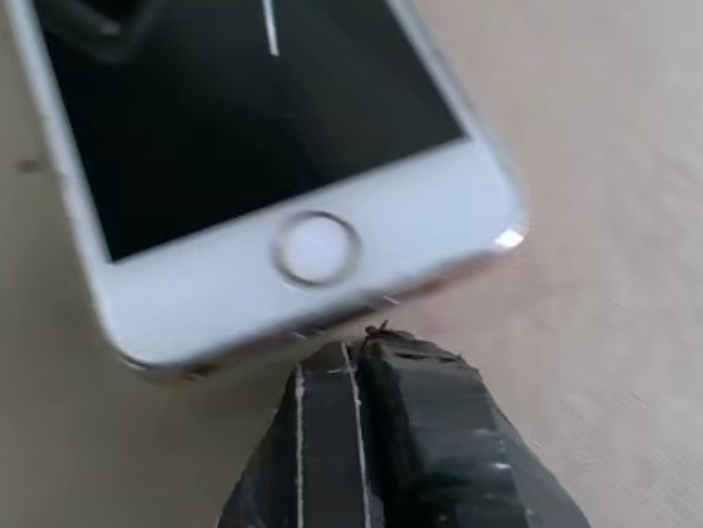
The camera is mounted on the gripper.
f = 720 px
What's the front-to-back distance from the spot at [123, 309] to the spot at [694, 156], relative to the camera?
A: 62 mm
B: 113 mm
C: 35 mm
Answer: C
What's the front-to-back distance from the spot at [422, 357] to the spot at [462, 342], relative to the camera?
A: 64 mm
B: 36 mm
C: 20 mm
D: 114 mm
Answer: C
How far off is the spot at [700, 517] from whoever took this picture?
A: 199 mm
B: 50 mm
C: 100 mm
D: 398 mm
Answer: C
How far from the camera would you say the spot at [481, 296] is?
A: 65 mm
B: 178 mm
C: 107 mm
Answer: C
